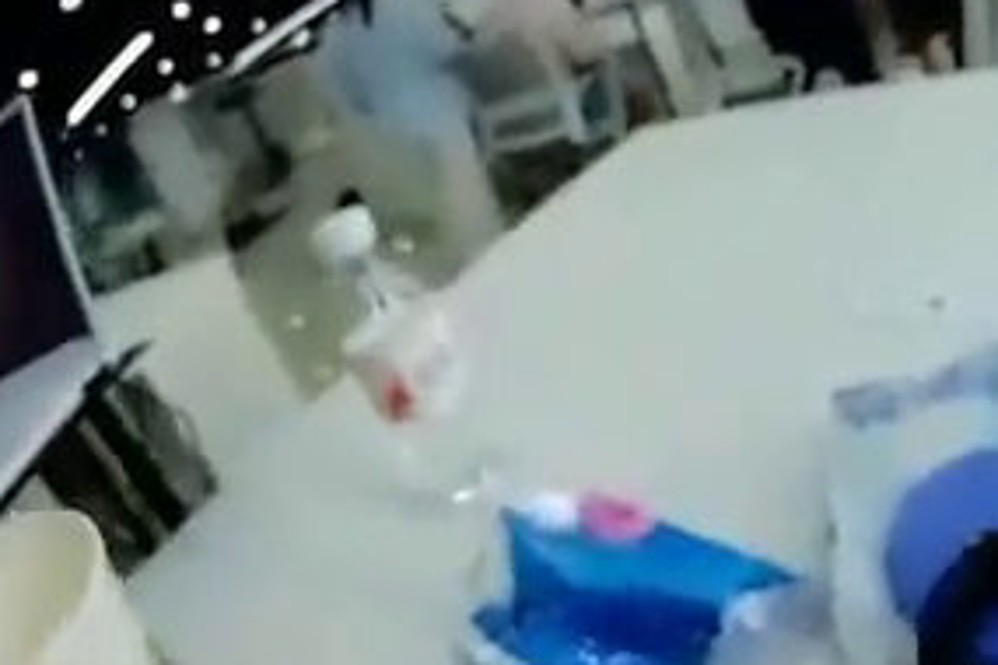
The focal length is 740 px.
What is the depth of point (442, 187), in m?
2.943
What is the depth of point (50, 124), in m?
4.249
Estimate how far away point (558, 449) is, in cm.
43.5
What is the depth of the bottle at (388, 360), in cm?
39.5
